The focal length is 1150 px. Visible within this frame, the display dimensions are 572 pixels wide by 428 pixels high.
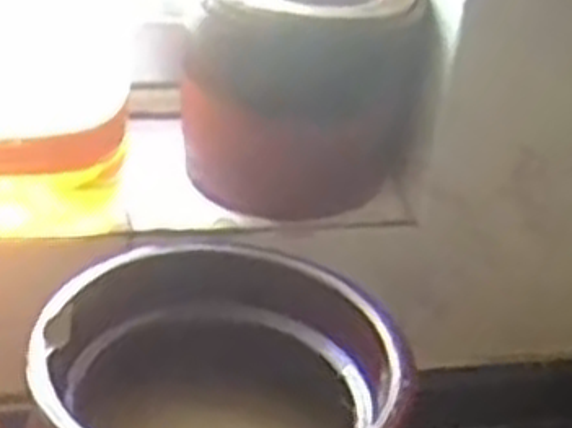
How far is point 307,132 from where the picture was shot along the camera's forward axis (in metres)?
0.788

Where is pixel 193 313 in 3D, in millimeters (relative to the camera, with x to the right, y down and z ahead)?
(-56, 60, 695)

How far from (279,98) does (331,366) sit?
0.684 feet

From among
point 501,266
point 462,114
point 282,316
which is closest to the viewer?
point 282,316

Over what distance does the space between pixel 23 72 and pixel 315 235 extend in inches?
10.75

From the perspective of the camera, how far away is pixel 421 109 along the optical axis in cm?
74.5

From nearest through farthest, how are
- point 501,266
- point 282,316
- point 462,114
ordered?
1. point 282,316
2. point 462,114
3. point 501,266

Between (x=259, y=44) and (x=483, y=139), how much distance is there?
0.166 metres

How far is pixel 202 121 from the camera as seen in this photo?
2.658 feet

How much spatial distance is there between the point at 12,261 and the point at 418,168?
0.277 metres

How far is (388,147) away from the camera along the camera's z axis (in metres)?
0.775

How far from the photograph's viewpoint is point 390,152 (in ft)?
2.550

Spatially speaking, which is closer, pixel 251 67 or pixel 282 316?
pixel 282 316

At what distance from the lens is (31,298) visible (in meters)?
0.723

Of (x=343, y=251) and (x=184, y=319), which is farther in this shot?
(x=343, y=251)

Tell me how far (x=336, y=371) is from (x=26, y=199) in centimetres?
24.3

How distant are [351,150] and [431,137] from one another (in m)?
0.056

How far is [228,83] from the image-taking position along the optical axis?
0.778 meters

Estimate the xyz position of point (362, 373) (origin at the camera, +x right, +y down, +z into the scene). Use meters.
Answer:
(0.042, 0.087, 0.627)

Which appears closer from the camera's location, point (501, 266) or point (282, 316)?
point (282, 316)

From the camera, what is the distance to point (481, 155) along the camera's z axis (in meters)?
0.787

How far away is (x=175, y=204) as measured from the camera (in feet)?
2.627

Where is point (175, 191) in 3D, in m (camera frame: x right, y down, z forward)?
(-0.077, -0.016, 0.802)
